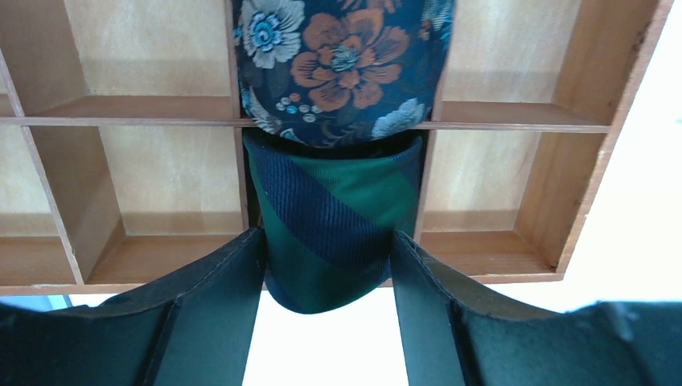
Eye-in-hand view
Input: Need depth of the wooden divided tray at (x=515, y=117) from the camera. A rough figure will do.
Output: The camera is 16 cm from the wooden divided tray at (x=515, y=117).
